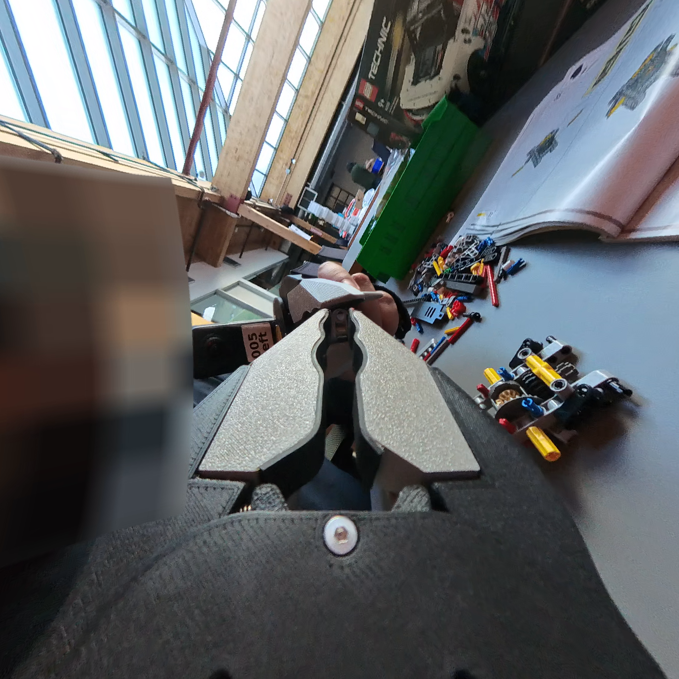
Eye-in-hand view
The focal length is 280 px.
* **sensor-to-spot at pixel x=611, y=577 distance:** 11cm
* **measured depth of the spot at pixel x=190, y=176:** 487cm
* **the spot at pixel x=499, y=197 depth from viewpoint:** 34cm
* **the spot at pixel x=101, y=126 depth (from camera):** 367cm
* **3D dist the spot at pixel x=678, y=609 to the spot at pixel x=499, y=197:** 36cm
* **the spot at pixel x=321, y=406 camera distance:** 8cm
* **nearer the camera, the spot at pixel x=678, y=609 or the spot at pixel x=488, y=638:** The spot at pixel x=488, y=638
